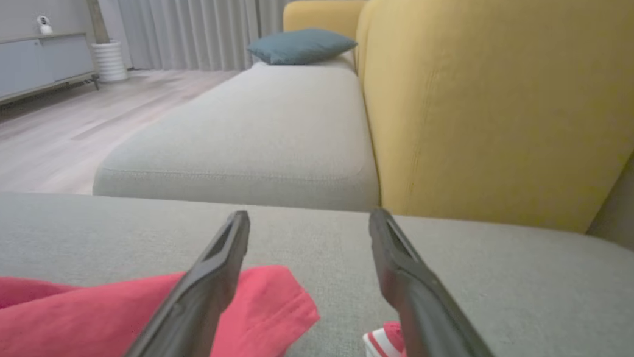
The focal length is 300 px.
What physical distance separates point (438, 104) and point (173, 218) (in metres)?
0.352

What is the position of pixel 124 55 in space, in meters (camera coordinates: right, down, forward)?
(-2.303, -1.471, 3.532)

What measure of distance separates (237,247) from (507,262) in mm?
290

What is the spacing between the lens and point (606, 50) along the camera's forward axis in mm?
333

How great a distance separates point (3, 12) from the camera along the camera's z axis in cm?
213.2

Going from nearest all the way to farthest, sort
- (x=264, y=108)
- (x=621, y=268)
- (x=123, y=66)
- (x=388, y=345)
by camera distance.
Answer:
(x=388, y=345) → (x=621, y=268) → (x=264, y=108) → (x=123, y=66)

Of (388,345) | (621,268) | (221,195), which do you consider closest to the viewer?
(388,345)

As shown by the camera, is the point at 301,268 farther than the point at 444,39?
No

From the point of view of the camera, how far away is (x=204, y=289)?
73 millimetres

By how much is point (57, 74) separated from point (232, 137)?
264.8 cm

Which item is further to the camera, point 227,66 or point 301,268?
point 227,66

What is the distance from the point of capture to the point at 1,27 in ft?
6.997

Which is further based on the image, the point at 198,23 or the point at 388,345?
the point at 198,23

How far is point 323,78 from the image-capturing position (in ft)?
3.813

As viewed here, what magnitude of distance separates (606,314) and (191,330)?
0.319 m

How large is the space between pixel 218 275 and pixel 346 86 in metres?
1.080

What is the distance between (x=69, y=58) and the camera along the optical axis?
2.382 metres

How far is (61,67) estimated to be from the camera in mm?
2321

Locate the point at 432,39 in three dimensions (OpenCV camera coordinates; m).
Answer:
(0.141, -0.170, 0.380)

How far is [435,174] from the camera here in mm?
431

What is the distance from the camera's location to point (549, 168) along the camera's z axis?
0.400 m

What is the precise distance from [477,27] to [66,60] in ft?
10.186

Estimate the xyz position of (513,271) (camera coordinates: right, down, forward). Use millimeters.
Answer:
(180, 85, 274)
